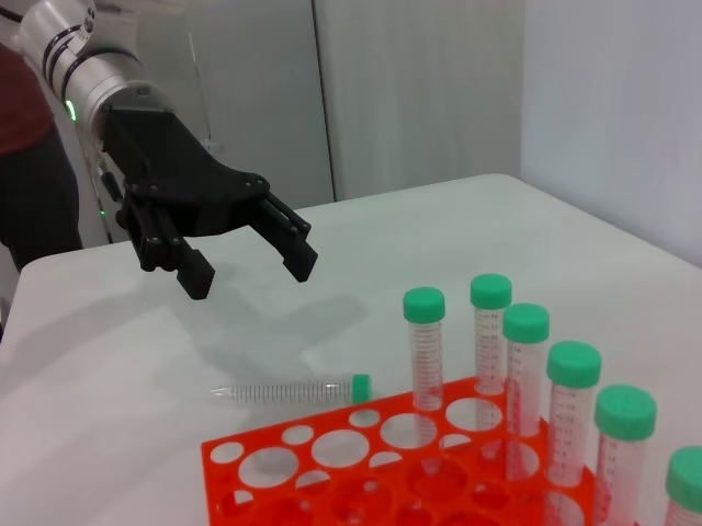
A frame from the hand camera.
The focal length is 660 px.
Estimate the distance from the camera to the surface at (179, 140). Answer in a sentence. The surface at (179, 140) appears at a camera distance of 16.8 in.
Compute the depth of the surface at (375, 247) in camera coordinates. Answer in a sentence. From the viewpoint of this photo, the surface at (375, 247) is 28.2 in away.
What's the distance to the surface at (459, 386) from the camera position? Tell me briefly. The depth of the surface at (459, 386) is 15.0 in.
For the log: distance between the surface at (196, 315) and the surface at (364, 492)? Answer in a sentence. The 3D distance between the surface at (196, 315) and the surface at (364, 492) comes to 12.2 in.
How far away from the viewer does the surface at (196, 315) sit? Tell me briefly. The scene depth at the surface at (196, 315) is 23.7 in.
